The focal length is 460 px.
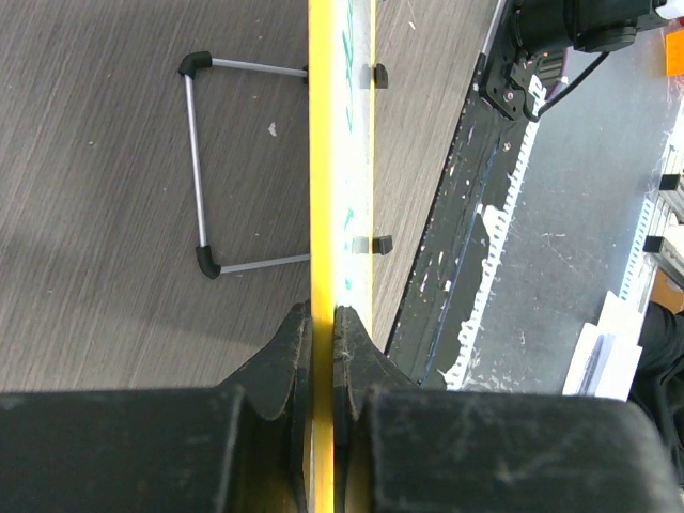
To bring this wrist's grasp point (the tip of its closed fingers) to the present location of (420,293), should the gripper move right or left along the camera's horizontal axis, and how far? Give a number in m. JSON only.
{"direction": "right", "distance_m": 0.088}

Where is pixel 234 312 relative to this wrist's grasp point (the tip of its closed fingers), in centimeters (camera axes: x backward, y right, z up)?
(-20.7, -7.6, -2.5)

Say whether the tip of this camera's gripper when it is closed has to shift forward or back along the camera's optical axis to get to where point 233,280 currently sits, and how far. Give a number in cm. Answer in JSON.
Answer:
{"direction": "forward", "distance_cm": 20.3}

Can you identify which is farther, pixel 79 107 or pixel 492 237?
pixel 492 237

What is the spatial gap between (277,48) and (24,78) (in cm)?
17.4

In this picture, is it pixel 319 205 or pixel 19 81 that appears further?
pixel 19 81

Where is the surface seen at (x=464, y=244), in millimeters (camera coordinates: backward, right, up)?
(-512, 134, 13)

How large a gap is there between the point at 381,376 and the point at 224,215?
279 millimetres

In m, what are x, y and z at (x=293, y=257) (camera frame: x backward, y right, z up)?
(-0.378, -0.040, -0.001)

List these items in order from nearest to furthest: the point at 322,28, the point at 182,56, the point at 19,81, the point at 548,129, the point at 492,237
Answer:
1. the point at 322,28
2. the point at 19,81
3. the point at 182,56
4. the point at 492,237
5. the point at 548,129

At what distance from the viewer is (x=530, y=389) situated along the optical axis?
627 mm

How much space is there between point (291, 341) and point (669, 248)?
3.001 feet

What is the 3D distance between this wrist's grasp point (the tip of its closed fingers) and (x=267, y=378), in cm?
6.6

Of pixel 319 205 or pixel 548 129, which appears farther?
pixel 548 129

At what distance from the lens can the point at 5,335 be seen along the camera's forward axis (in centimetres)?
26.7

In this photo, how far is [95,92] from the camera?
0.930ft

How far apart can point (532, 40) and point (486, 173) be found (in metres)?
0.149

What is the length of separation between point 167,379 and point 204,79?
21.7 cm

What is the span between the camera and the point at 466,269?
51.8 cm

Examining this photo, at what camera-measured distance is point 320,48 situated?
118 mm

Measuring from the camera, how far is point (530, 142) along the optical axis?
1.855 feet

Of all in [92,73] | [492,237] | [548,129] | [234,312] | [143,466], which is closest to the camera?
[143,466]

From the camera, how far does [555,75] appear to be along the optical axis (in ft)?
1.873

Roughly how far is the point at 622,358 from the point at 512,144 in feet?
1.308

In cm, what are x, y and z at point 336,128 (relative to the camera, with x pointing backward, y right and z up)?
(-12.2, -0.2, 3.4)

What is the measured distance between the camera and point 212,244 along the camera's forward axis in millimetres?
339

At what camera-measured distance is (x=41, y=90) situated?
10.47 inches
